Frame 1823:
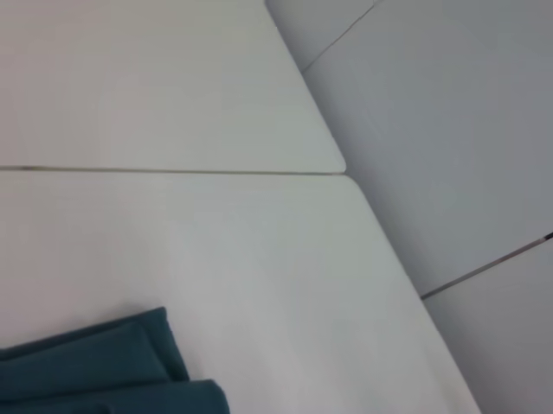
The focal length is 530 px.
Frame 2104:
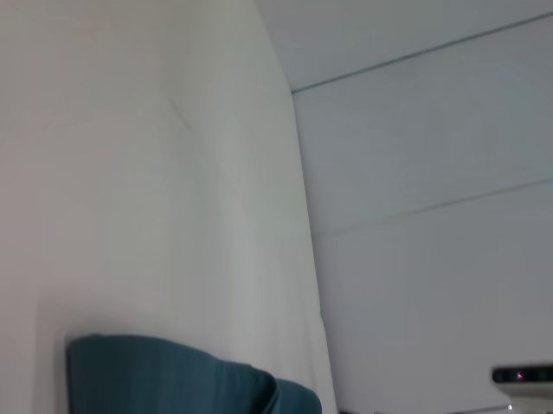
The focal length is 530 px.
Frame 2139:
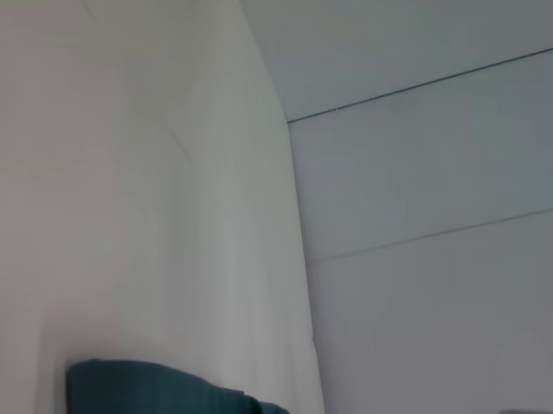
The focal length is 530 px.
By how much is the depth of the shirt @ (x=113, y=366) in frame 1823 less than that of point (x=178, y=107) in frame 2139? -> 20.7cm
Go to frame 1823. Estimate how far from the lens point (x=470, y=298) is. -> 69.2cm
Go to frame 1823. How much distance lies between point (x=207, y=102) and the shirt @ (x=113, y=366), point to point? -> 32.4cm
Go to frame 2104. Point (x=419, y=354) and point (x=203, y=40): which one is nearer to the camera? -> Point (x=203, y=40)
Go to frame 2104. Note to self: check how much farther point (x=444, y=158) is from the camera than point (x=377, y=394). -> 14.6cm
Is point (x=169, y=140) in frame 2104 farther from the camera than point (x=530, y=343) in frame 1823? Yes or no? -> No
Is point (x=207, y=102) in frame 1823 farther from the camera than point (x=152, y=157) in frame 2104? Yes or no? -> Yes
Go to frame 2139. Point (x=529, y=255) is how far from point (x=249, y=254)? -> 57.8cm
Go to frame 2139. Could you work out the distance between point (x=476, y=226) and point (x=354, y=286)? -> 26.2cm
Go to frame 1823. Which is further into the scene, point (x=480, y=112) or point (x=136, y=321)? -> Point (x=480, y=112)
